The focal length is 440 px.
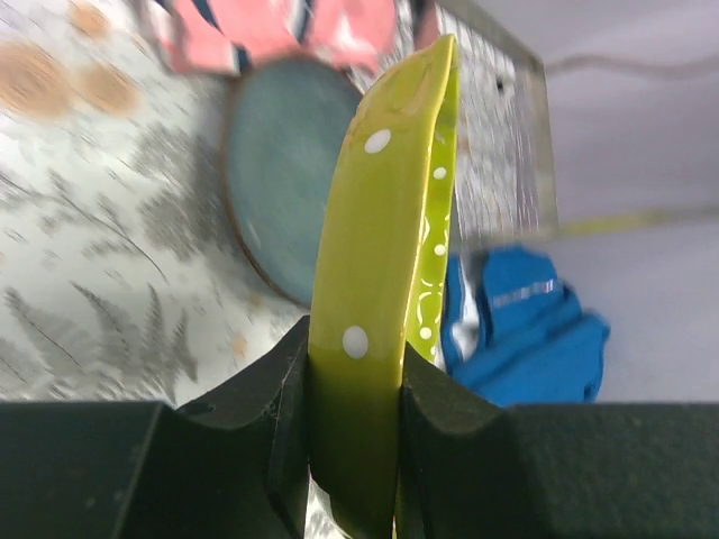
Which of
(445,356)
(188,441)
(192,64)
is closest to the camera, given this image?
(188,441)

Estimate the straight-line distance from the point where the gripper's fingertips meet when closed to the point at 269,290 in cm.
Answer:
20.6

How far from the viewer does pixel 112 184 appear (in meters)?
0.259

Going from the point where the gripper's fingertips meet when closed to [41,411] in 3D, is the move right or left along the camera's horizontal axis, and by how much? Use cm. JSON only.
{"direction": "left", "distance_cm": 2.2}

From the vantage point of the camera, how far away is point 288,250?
1.138 ft

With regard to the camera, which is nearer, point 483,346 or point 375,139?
point 375,139

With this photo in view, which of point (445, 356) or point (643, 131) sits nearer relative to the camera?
point (445, 356)

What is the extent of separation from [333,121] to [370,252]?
1.063 ft

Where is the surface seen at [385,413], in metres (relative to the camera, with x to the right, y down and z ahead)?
(0.008, 0.030, 0.095)

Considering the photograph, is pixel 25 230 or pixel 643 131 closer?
pixel 25 230

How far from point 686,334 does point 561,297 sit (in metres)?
0.180

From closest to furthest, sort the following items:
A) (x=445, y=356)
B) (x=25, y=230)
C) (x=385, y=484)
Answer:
(x=385, y=484) < (x=25, y=230) < (x=445, y=356)

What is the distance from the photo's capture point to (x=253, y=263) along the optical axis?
11.84 inches

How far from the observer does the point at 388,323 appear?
0.096 metres

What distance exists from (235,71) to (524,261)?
0.494 metres

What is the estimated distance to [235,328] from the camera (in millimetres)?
320

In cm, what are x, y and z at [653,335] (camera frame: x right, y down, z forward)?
(46.3, 9.4, 66.6)

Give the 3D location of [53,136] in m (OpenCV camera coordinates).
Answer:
(-0.161, -0.074, 0.236)

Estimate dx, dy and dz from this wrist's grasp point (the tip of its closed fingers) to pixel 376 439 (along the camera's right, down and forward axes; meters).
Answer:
(0.007, 0.018, -0.053)

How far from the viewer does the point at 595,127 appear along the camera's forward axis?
734 millimetres

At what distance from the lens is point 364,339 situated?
0.098 m

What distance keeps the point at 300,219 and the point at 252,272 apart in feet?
0.203

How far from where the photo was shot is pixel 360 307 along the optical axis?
0.098 m

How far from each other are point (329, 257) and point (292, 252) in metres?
0.251

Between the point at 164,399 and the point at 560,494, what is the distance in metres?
0.287

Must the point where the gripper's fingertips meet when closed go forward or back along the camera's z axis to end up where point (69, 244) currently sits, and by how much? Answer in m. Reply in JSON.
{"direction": "forward", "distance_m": 0.090}

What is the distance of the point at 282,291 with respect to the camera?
0.319 meters
